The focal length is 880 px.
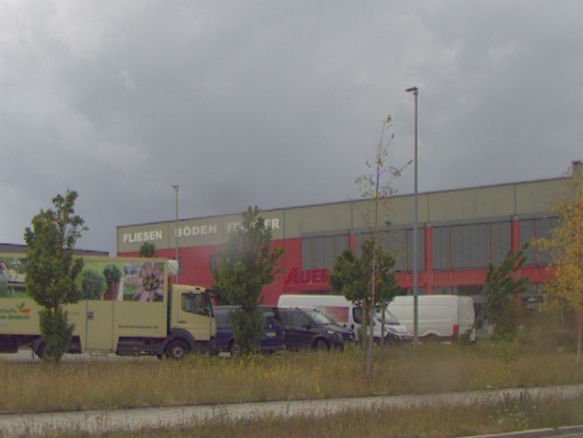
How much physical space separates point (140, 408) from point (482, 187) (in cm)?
5894

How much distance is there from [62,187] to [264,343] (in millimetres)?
11316

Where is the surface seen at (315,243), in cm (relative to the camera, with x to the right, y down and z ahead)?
(186, 206, 7843)

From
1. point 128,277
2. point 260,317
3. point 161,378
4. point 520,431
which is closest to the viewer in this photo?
point 520,431

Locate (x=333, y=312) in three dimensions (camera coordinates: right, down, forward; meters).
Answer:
(1.75, 3.93, 39.25)

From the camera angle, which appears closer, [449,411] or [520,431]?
[520,431]

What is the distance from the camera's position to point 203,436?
1155cm

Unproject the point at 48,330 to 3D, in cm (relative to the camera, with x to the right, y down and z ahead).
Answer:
(-679, 296, 2390)

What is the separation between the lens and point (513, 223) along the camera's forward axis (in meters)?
69.8

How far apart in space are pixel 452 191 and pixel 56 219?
51661 millimetres

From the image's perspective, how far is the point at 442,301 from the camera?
42.1 meters

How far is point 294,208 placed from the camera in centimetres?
7982

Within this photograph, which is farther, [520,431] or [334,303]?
[334,303]

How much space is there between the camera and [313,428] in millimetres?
11931

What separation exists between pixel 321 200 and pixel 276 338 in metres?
46.2

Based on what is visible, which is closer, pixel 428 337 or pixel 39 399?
pixel 39 399

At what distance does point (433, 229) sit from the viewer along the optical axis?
72.9 meters

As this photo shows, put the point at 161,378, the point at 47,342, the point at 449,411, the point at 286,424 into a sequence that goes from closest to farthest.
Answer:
the point at 286,424 < the point at 449,411 < the point at 161,378 < the point at 47,342

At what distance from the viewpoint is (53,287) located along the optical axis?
2344 centimetres

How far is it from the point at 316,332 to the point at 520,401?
67.8ft

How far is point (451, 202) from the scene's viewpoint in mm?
72334

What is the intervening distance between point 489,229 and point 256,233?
43285 mm

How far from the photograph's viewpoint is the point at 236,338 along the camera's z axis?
29631mm
